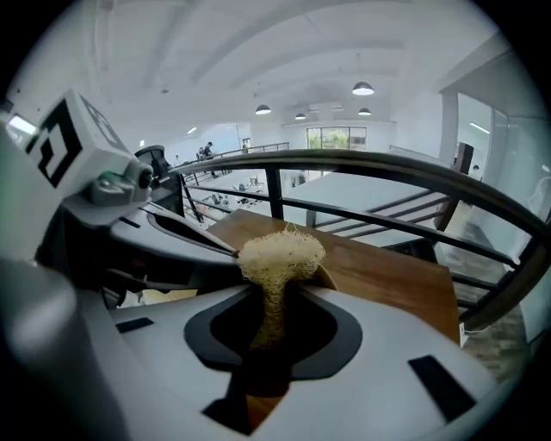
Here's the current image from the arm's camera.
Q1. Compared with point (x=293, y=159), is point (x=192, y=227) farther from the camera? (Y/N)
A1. N

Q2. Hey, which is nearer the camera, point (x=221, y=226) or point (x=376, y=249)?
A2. Point (x=376, y=249)

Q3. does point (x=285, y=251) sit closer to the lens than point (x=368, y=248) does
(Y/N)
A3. Y

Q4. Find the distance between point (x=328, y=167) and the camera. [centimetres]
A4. ~42.7 cm

